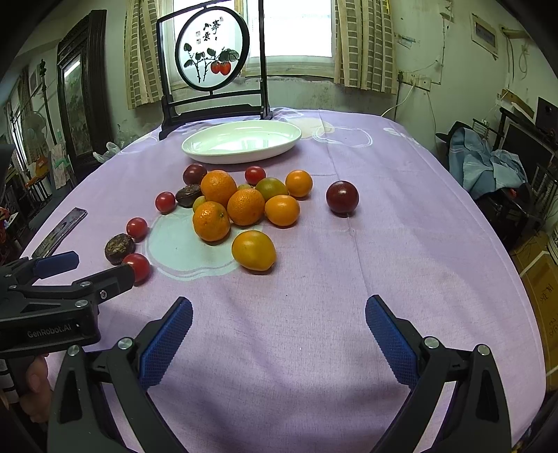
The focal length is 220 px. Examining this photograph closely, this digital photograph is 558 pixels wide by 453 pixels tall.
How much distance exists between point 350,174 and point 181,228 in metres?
0.274

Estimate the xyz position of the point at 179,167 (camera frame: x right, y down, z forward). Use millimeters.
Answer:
(-204, -143, 387)

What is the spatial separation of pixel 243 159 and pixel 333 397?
13.70 inches

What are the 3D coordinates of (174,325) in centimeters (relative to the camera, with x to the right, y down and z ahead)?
(-4.9, 4.1, 8.6)

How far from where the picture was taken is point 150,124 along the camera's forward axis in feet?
3.883

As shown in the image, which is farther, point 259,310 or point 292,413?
point 259,310

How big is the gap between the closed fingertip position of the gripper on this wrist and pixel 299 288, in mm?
62

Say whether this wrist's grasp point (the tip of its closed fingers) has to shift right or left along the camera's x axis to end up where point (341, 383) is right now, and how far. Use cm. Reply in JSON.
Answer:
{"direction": "right", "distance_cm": 4.4}

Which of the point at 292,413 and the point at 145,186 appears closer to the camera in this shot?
the point at 292,413

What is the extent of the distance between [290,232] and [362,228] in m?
0.086

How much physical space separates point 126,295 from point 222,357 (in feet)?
0.420

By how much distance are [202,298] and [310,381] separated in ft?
0.384

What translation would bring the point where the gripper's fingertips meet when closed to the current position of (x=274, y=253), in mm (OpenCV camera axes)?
(-7, -22, 68)

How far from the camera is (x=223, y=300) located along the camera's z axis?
0.590ft

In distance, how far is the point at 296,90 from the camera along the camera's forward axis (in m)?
1.016

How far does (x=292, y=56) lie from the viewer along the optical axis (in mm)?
890

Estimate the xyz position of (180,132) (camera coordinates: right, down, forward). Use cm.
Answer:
(-32.2, -34.1, 58.2)

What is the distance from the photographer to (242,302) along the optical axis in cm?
17.9

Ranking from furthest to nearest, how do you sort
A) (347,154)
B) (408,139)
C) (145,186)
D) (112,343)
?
(408,139)
(347,154)
(145,186)
(112,343)

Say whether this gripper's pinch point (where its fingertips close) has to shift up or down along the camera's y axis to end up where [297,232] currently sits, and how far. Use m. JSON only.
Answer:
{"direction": "up", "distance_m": 0.042}

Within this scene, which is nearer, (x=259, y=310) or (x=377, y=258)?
(x=259, y=310)

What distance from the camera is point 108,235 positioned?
0.249 m

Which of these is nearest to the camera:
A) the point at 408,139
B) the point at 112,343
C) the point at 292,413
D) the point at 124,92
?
the point at 292,413

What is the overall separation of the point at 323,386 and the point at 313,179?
286mm

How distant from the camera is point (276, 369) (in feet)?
0.448

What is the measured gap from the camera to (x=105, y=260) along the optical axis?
0.701ft

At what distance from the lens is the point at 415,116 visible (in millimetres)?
958
